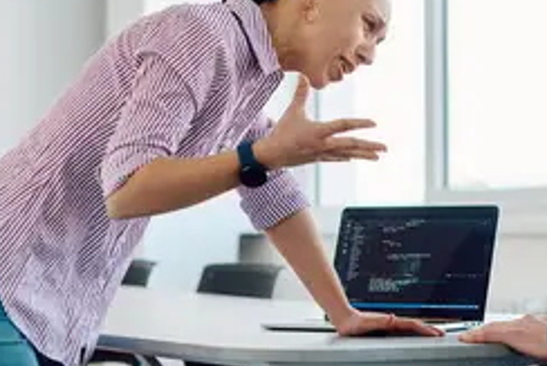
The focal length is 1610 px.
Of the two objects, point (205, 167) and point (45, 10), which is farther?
point (45, 10)

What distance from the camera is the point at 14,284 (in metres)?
2.18

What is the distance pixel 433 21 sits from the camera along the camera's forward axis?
619 cm

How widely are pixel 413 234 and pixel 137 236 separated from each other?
0.71m

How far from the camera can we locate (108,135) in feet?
7.43

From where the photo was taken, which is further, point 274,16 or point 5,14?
point 5,14

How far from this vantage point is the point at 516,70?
588 cm

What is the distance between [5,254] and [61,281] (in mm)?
116

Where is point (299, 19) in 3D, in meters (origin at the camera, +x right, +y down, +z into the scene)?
(0.04, -0.25, 2.43)

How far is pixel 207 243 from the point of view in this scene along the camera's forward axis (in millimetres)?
6807

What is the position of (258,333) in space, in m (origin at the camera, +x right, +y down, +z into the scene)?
(-0.02, 0.25, 2.70)

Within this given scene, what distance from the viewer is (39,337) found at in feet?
7.31

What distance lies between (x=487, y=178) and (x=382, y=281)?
311 cm

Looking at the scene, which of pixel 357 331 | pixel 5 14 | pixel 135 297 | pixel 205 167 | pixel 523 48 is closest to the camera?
pixel 205 167

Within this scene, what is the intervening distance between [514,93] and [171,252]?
1.67 m

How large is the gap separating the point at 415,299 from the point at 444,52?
11.2 feet

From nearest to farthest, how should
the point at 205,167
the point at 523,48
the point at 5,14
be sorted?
the point at 205,167 → the point at 523,48 → the point at 5,14

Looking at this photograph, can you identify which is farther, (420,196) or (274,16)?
(420,196)

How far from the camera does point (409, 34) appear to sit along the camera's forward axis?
254 inches

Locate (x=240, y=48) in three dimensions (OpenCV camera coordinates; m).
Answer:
(-0.05, -0.20, 2.36)

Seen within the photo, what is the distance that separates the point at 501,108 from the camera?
235 inches

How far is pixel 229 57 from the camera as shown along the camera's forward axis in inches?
90.2

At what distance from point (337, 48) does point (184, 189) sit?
440 millimetres
